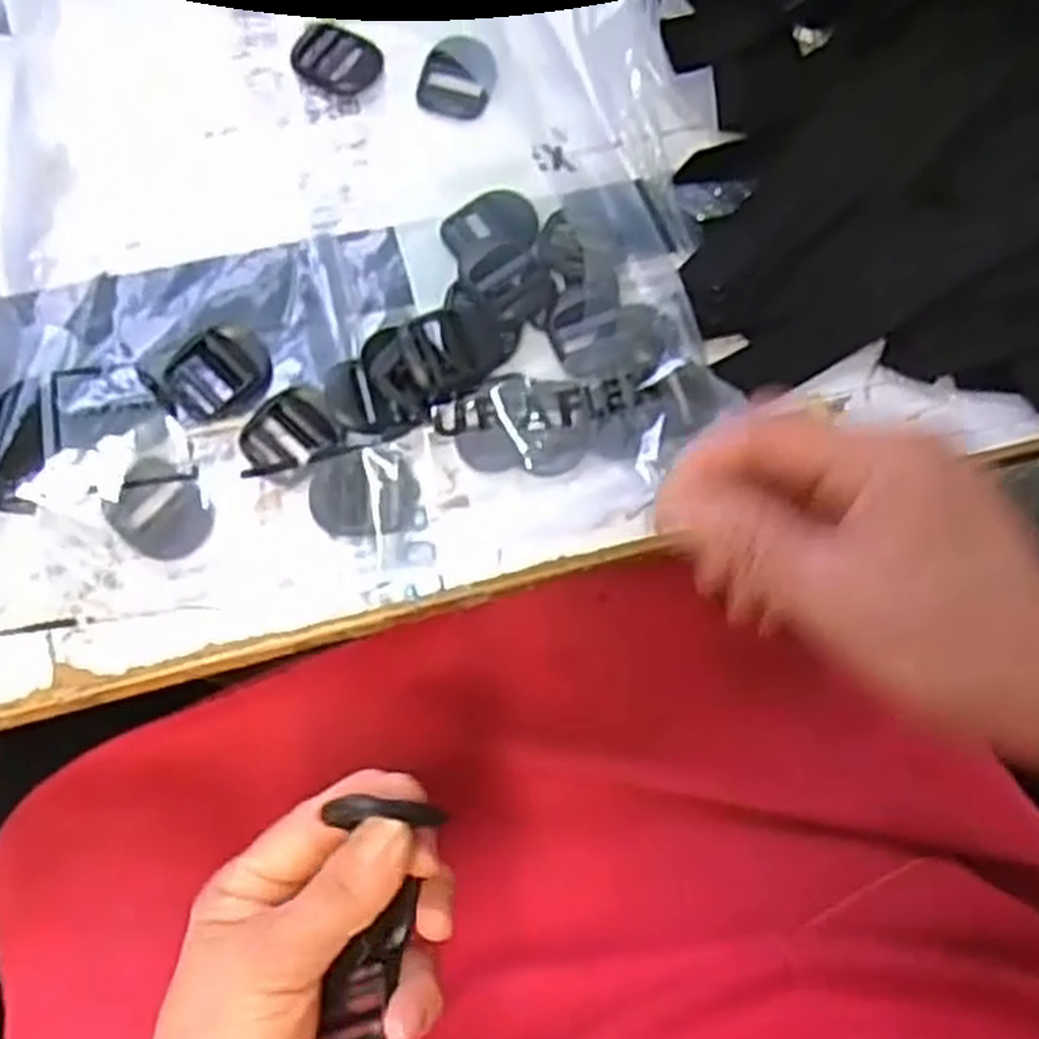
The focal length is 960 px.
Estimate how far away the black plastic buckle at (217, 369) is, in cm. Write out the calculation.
Opposite edges: (162, 374), (272, 374)
Physical span: about 4.3 cm
Span in pixels = 272 - 162 = 110 px
Depth = focal length * physical span / span in pixels = 960 * 4.3 / 110 = 37.5 cm
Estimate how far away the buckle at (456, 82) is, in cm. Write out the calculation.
Opposite edges: (459, 35), (459, 120)
Physical span: about 3.8 cm
Span in pixels = 120 - 35 = 85 px
Depth = focal length * physical span / span in pixels = 960 * 3.8 / 85 = 42.9 cm
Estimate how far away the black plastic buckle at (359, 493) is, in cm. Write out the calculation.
Opposite edges: (308, 493), (420, 493)
Physical span: about 4.2 cm
Span in pixels = 420 - 308 = 112 px
Depth = focal length * physical span / span in pixels = 960 * 4.2 / 112 = 36.0 cm
